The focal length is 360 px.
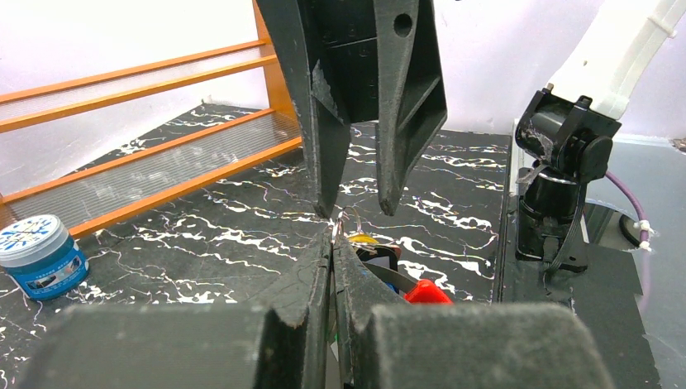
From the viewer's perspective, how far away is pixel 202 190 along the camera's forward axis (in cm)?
54.7

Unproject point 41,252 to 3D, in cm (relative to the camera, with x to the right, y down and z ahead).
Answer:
(-30.7, 5.8, 35.4)

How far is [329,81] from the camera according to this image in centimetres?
18.6

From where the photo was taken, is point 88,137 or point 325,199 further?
point 88,137

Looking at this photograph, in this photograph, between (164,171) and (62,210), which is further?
(164,171)

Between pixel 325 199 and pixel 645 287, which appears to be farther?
pixel 645 287

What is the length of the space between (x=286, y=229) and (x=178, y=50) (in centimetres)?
60.3

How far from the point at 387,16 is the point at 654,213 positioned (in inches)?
19.32

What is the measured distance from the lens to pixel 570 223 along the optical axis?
0.42 meters

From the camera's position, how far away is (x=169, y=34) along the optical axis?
0.79 metres

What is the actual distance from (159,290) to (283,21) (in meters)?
0.33

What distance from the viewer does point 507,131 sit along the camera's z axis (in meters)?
0.69

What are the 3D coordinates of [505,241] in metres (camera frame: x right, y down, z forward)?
(0.190, 0.055, 0.418)

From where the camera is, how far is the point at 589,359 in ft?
0.10

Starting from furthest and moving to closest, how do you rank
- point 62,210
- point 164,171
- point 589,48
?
point 164,171 → point 62,210 → point 589,48

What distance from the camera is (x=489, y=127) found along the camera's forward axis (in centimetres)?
69.6

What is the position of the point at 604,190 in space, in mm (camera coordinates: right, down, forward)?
(365, -5, 499)

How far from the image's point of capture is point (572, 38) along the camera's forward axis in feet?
1.89

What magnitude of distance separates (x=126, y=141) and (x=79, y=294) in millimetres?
430

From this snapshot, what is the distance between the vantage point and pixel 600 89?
13.60 inches

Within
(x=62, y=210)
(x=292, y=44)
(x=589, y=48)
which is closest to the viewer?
(x=292, y=44)

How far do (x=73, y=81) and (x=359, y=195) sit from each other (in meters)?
0.52

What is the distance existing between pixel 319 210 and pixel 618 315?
12.97 inches
